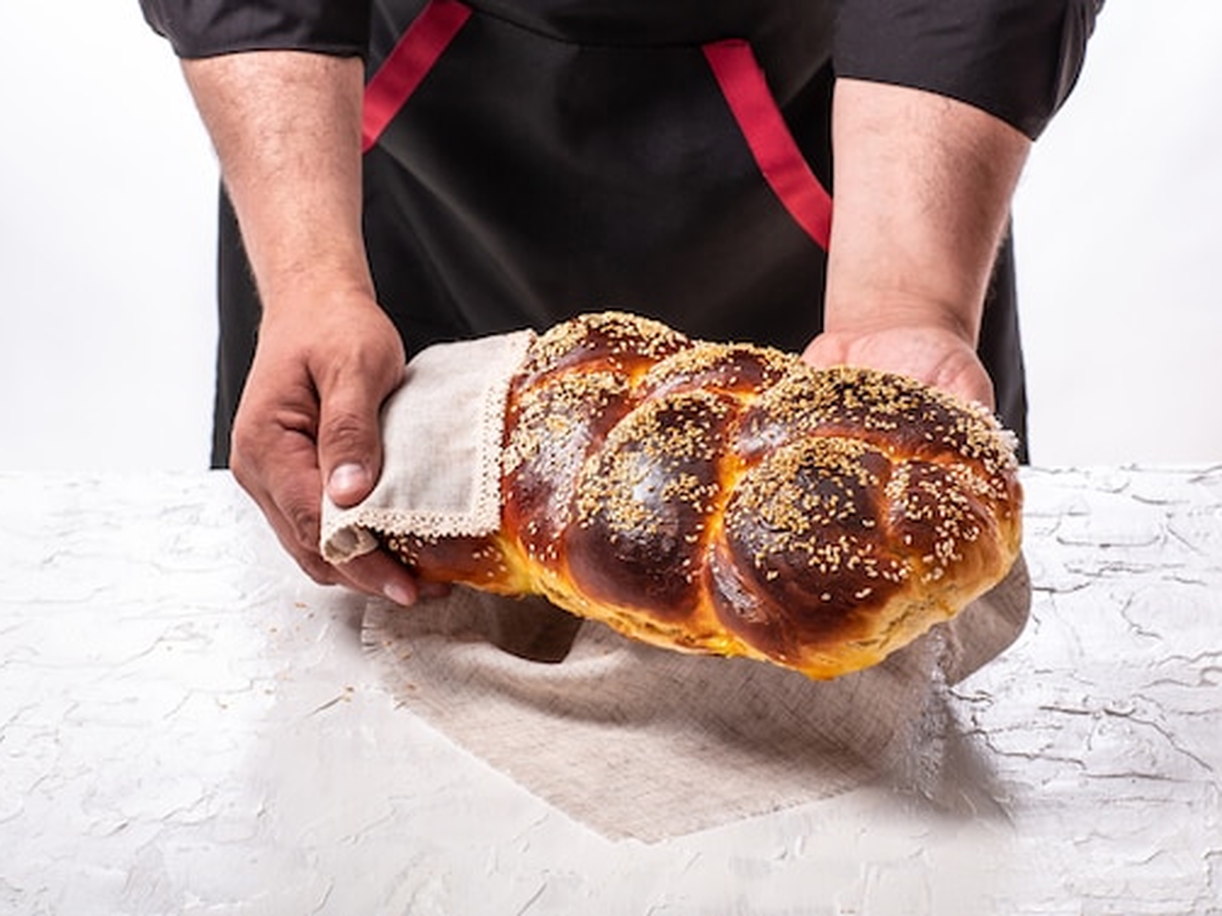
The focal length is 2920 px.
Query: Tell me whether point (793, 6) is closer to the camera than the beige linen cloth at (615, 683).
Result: No.
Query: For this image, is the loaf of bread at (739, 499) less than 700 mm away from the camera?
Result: No.
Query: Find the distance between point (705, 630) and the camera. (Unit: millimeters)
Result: About 1380 mm.
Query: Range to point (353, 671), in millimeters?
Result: About 1484 mm.
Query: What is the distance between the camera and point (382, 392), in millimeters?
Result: About 1524 mm.
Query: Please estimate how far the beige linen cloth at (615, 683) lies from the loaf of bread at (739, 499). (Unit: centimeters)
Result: About 13.3 cm.
